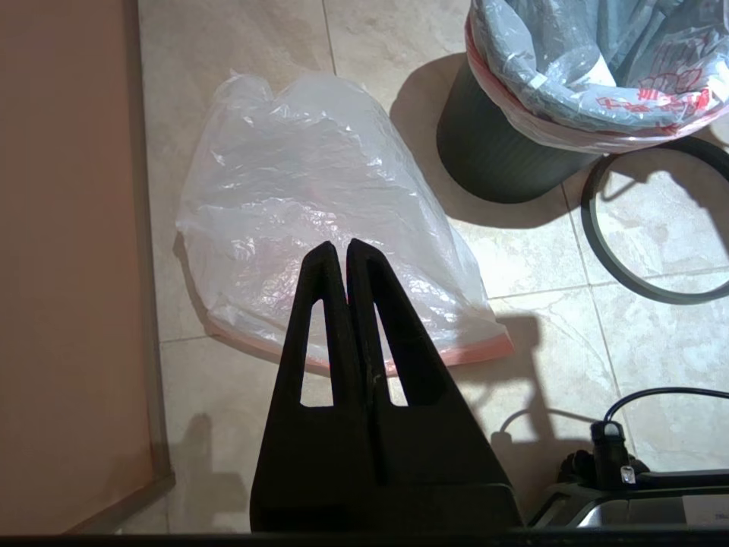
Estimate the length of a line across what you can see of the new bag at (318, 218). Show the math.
True size ~ 31.7 cm
Edge pixels: (177, 215), (447, 221)
Size in the image = sqrt((447 - 177)**2 + (221 - 215)**2) = 270 px
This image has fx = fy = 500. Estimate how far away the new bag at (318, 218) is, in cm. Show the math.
Distance from the camera = focal length * true size / size in the image = 500 * 31.7 / 270 = 58.7 cm
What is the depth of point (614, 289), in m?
0.690
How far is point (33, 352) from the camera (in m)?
0.374
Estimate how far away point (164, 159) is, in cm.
73.5
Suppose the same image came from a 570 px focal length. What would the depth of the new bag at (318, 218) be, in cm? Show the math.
Distance from the camera = focal length * true size / size in the image = 570 * 31.7 / 270 = 66.9 cm
